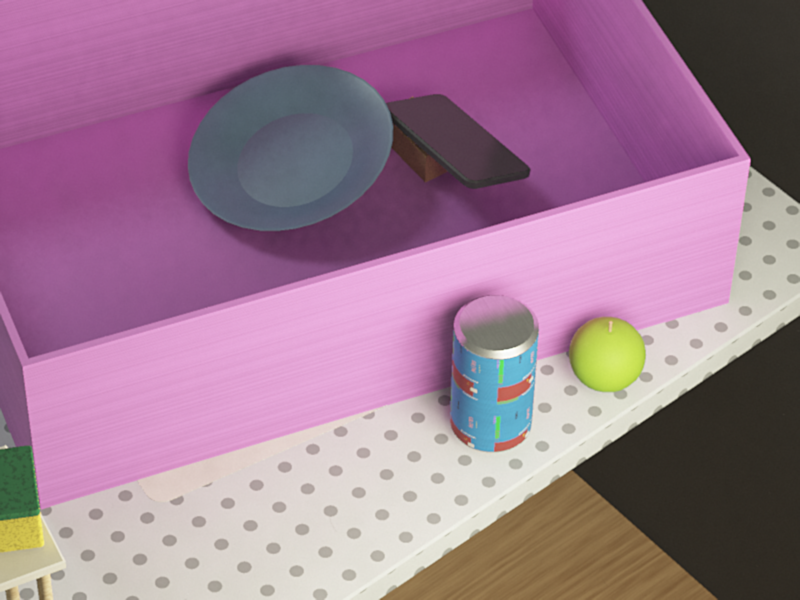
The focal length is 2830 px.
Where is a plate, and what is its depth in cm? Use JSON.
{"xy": [290, 147], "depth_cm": 246.1}
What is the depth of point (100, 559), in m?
2.184
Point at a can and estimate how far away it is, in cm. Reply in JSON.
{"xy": [493, 373], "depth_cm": 218.4}
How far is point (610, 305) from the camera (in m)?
2.312
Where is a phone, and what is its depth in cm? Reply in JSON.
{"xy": [457, 141], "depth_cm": 243.0}
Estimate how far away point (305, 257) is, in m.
2.397
